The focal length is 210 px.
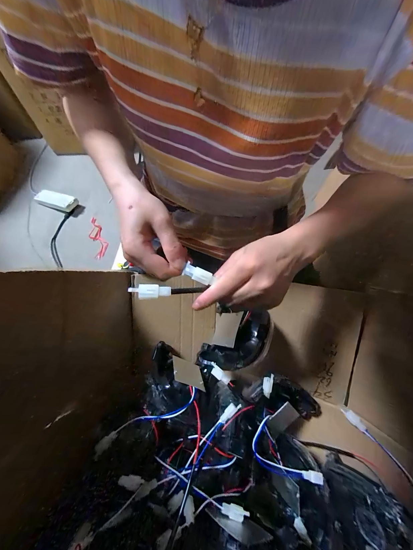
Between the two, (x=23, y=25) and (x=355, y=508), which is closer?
(x=23, y=25)

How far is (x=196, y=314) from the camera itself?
43.3 cm

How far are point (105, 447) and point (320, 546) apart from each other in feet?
1.128

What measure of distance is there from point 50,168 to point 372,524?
1.712 metres

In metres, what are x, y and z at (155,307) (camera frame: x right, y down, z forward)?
(-0.099, 0.065, 0.408)

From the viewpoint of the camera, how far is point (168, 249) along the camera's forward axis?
0.201 metres

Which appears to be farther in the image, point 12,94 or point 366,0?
point 12,94

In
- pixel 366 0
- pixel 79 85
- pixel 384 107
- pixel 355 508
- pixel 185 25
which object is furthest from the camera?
pixel 355 508

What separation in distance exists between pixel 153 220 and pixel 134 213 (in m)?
0.018

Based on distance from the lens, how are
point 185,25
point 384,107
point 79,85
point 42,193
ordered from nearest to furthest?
1. point 185,25
2. point 384,107
3. point 79,85
4. point 42,193

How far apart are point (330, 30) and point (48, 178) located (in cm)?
140.4

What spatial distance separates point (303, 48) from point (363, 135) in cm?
10.4

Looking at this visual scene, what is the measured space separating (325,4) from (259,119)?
2.53 inches

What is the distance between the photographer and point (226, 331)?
1.169ft

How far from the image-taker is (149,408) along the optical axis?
32.5cm

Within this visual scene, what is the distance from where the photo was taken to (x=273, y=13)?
5.44 inches

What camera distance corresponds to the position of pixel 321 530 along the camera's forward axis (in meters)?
0.306

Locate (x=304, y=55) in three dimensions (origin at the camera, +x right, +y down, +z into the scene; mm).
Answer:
(67, -150, 145)

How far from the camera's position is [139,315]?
400mm

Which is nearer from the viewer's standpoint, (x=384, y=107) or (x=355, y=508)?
(x=384, y=107)

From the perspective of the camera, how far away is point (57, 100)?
100.7 cm

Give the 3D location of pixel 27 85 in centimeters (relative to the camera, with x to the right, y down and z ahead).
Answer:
(-76.5, -81.1, 92.2)

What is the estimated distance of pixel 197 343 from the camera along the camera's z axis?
444 millimetres
